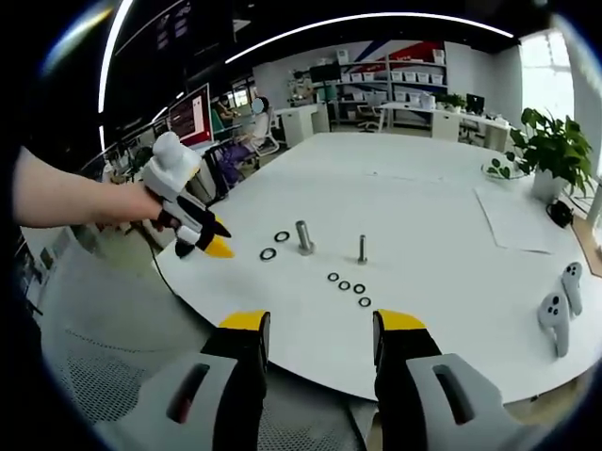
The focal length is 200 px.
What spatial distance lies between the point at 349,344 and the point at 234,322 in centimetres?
20.3

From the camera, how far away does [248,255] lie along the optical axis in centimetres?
41.2

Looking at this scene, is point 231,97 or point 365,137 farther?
point 231,97

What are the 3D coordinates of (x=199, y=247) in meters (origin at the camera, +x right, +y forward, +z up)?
(-0.150, 0.265, -0.032)

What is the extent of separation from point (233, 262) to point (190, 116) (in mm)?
656

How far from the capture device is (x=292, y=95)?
436.2 centimetres

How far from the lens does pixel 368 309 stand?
263 millimetres

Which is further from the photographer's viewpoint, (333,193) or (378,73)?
(378,73)

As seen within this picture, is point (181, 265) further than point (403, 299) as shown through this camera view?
Yes

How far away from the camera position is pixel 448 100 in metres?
1.946

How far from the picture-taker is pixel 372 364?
196 mm

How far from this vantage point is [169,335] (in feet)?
0.943

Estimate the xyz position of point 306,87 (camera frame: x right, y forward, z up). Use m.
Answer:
(0.082, 3.907, 3.290)

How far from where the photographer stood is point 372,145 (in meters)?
0.842

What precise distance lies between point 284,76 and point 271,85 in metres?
0.494

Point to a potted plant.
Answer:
[553, 151]

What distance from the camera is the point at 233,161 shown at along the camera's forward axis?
81.53 inches

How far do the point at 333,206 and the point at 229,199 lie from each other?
1.234 ft
